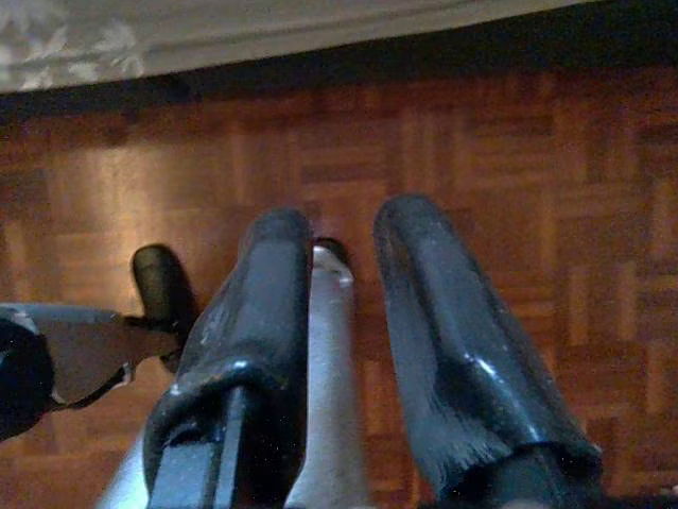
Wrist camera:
[INFO] how much farther point 649,221 is than point 198,333: 0.601 metres
[INFO] point 2,266 z-depth: 0.682 metres
[INFO] point 138,187 depth estimate: 0.655 metres
[INFO] point 592,422 camera distance: 0.711 metres
[INFO] point 528,232 camera range: 0.667 metres
